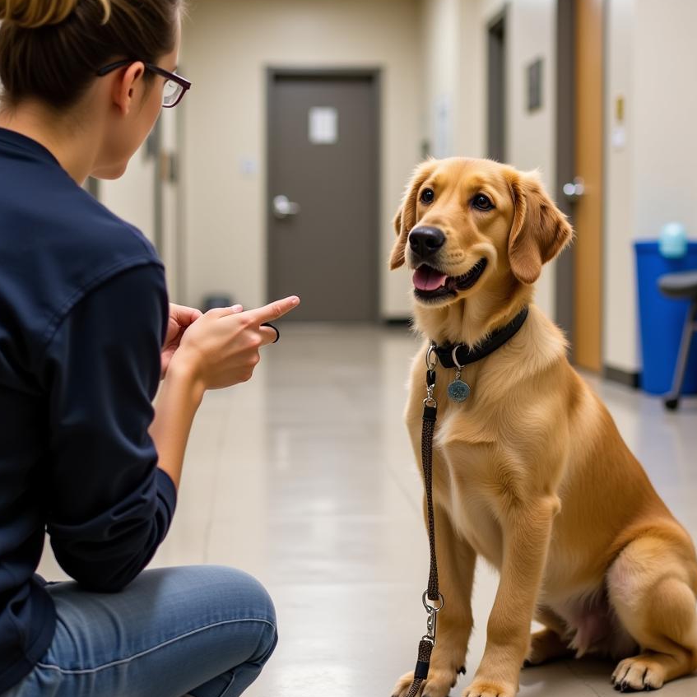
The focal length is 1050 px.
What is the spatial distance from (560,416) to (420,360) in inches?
11.2

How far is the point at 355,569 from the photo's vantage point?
270 cm

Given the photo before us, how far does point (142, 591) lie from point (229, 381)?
288mm

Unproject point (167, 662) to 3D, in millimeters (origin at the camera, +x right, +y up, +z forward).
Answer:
(-217, -377, 1260)

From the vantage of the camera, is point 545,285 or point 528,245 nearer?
point 528,245

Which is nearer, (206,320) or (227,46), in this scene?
(206,320)

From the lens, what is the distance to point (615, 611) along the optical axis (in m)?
1.93

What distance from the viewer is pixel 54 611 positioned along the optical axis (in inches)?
46.7

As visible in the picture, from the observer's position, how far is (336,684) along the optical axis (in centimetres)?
194

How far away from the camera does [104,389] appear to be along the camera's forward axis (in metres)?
1.07

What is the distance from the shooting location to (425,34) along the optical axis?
37.8 ft

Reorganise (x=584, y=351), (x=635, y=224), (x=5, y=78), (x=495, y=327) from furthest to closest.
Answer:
(x=584, y=351) → (x=635, y=224) → (x=495, y=327) → (x=5, y=78)

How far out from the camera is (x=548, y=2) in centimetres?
775

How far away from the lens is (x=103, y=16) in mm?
1121

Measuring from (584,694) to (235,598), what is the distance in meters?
0.82

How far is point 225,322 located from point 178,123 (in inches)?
418

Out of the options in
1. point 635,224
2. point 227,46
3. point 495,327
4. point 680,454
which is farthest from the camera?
point 227,46

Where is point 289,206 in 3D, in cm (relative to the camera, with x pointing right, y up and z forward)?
(-67, 162, 1201)

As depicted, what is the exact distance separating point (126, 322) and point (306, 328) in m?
10.9

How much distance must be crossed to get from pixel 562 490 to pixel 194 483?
2.11m

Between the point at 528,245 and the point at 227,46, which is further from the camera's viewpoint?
the point at 227,46

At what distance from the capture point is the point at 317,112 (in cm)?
1199

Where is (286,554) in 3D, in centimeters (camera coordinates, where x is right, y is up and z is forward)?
(-17, -56, 284)
